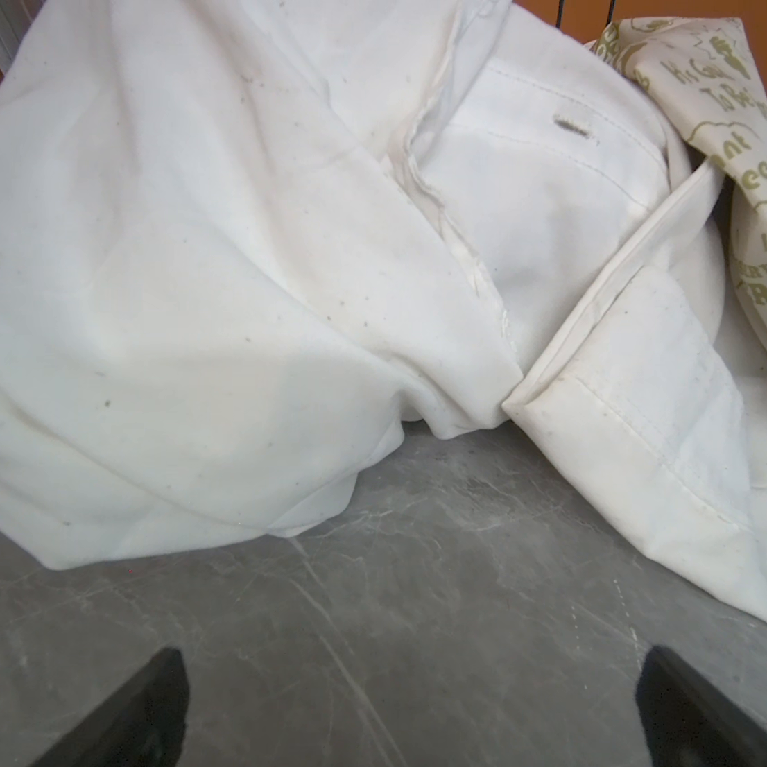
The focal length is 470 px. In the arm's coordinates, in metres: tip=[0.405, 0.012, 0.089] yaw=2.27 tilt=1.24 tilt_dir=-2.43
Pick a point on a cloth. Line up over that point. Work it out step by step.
Cloth: pixel (689, 62)
Going straight down, the gripper lands at: (421, 757)
Error right in the picture ≈ 0.113 m
Error up in the picture ≈ 0.194 m
Picture right, in the arm's axes = (cos(yaw), sin(yaw)) = (cos(2.27), sin(2.27)) = (-0.644, 0.765)
Picture up, in the arm's axes = (-sin(yaw), cos(yaw)) = (-0.765, -0.644)
Move = error right · picture right + error up · picture up = 0.113 · (-0.644, 0.765) + 0.194 · (-0.765, -0.644) = (-0.221, -0.038) m
New position = tip + move = (0.405, 0.012) + (-0.221, -0.038) = (0.184, -0.026) m
Distance to move = √((-0.221)² + (-0.038)²) = 0.224 m
Lined up to begin with (within 0.02 m)? 0.224 ≥ 0.02, so no
